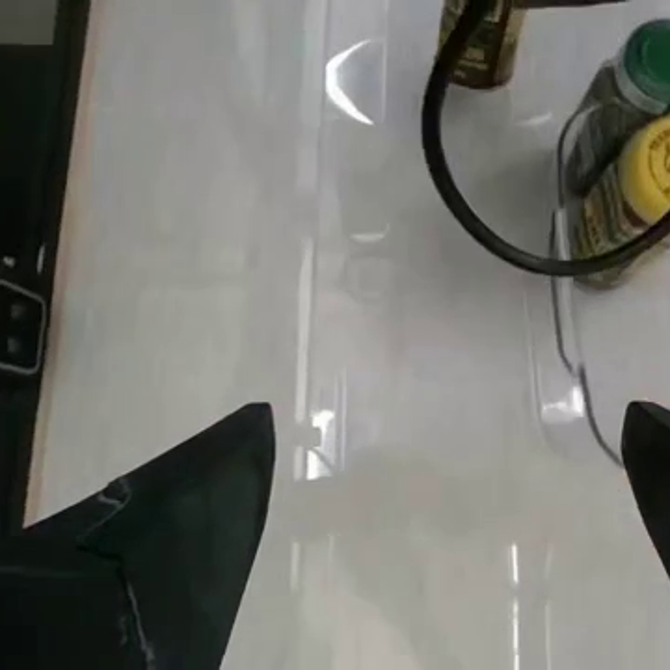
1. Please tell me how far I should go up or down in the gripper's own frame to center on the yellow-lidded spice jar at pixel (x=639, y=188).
The gripper should go 2.3 centimetres up.
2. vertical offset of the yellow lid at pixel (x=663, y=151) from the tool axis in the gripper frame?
Move the gripper 3.8 centimetres up.
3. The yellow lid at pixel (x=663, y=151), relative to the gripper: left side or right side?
Right for the yellow lid at pixel (x=663, y=151).
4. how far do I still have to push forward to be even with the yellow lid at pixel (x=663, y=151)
It's 17.4 centimetres.
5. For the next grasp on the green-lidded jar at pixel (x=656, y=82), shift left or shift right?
Right!
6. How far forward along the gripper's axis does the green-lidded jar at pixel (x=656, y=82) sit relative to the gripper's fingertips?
Roughly 20.1 centimetres.
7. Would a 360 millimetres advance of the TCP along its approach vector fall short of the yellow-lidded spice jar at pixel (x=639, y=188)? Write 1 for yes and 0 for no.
0
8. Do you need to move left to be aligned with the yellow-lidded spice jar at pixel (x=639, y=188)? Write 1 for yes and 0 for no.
0
